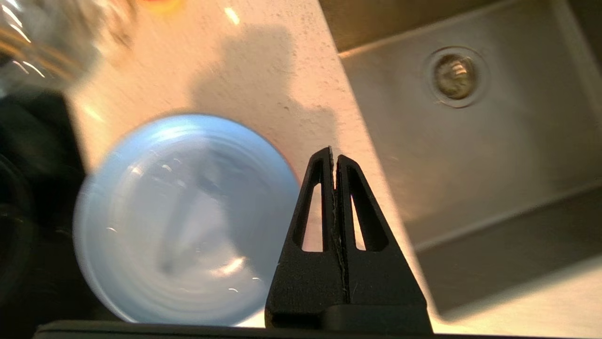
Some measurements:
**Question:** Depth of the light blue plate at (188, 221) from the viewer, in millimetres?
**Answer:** About 297mm.

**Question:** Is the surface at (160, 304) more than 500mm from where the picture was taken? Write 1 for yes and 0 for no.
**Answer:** 0

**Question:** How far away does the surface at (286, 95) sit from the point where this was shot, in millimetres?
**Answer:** About 309mm.

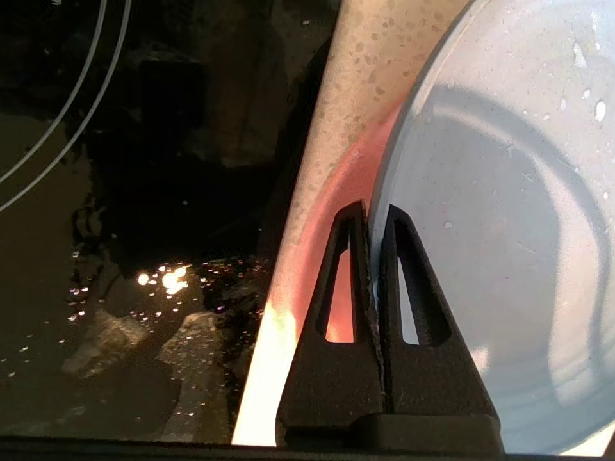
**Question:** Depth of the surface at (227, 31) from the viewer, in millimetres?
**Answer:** About 136mm.

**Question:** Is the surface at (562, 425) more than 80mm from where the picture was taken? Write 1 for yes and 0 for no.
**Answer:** 1

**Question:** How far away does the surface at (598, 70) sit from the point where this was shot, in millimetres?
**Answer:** About 145mm.

